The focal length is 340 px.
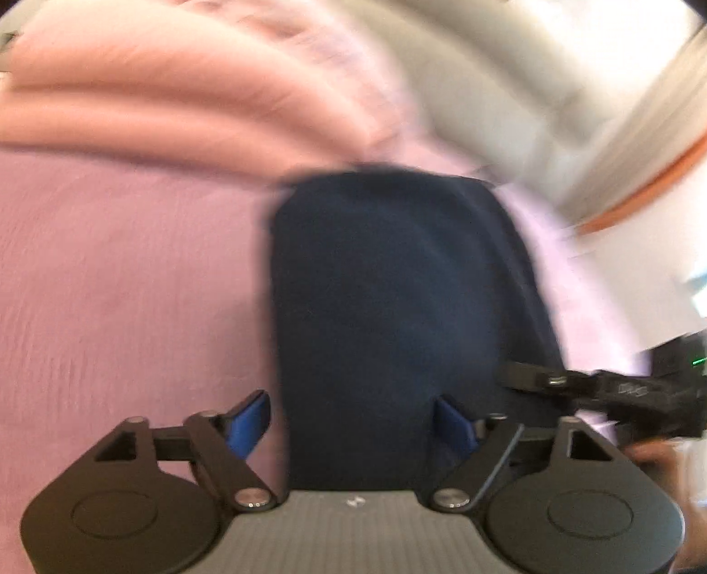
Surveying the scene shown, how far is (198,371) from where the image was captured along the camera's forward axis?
0.22m

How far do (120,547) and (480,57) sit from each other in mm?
1334

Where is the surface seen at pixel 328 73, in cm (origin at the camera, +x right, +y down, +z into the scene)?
(-4.2, -35.5, 48.3)

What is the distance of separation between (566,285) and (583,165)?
1087mm

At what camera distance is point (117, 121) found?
31.4 centimetres

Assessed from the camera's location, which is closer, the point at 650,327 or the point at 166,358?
the point at 166,358

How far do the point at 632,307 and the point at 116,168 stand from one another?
220.7 centimetres

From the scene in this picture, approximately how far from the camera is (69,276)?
0.21m

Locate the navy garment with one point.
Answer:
(392, 285)

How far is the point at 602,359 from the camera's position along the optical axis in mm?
693

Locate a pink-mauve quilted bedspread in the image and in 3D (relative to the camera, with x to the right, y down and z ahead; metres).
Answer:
(119, 285), at (-0.187, -0.006, 0.227)

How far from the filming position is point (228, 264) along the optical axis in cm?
29.8

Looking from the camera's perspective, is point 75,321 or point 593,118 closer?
point 75,321

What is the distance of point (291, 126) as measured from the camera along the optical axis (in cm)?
46.6

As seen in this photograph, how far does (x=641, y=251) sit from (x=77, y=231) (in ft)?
7.43

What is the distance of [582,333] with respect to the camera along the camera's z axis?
70.9 cm

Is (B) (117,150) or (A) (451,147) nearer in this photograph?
(B) (117,150)

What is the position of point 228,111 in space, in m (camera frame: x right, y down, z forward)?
(-0.179, -0.257, 0.423)

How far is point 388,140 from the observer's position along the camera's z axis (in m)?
0.58
